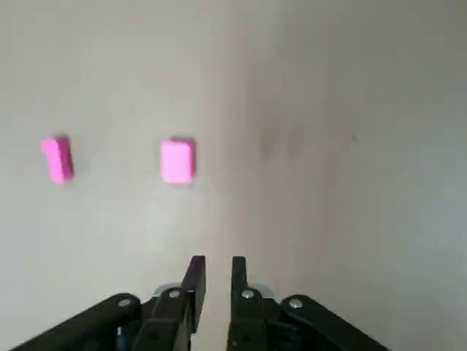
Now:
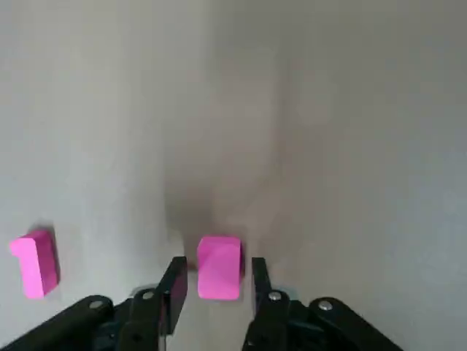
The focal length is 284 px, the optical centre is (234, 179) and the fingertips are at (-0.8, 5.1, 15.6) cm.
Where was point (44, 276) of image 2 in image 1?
[64, 170]
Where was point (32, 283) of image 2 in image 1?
[55, 173]
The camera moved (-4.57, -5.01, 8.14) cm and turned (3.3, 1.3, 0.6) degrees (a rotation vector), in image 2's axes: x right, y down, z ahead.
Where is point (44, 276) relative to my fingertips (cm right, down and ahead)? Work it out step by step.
Same point in image 1: (64, 170)
Lens distortion: small
Corrected for the turn = (64, 170) rotated by (-3.3, -1.3, -0.6) degrees = (55, 188)
Shift in y = 188 - 276 = -88 px
Pixels from centre = 188 - 179 = 9 px
Depth = (focal length · move down - pixels from centre · move ahead) / shift = (284 · (-5.01) - 9 · 8.14) / (-88) = (-1422.84 - 73.26) / (-88) = -1496.1 / (-88) = 17.0 cm
Right of the camera ≈ -11.6 cm
Down from the camera ≈ 5.9 cm
From the fingertips = (right, down, depth) - fingertips = (-11.6, 5.9, 17.0) - (-0.8, 5.1, 15.6) = (-10.8, 0.8, 1.4) cm
Would the fingertips close on that exact spot? no
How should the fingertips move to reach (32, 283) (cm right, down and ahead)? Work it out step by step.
Same point in image 1: (55, 173)
Lens distortion: small
Corrected for the turn = (55, 173) rotated by (-3.3, -1.3, -0.6) degrees = (46, 191)
Shift in y = 191 - 283 = -92 px
Pixels from centre = 191 - 179 = 12 px
Depth = (focal length · move down - pixels from centre · move ahead) / shift = (284 · (-5.01) - 12 · 8.14) / (-92) = (-1422.84 - 97.68) / (-92) = -1520.52 / (-92) = 16.5 cm
Right of the camera ≈ -11.9 cm
Down from the camera ≈ 6.1 cm
From the fingertips = (right, down, depth) - fingertips = (-11.9, 6.1, 16.5) - (-0.8, 5.1, 15.6) = (-11.1, 1.0, 0.9) cm
Would the fingertips close on that exact spot? no
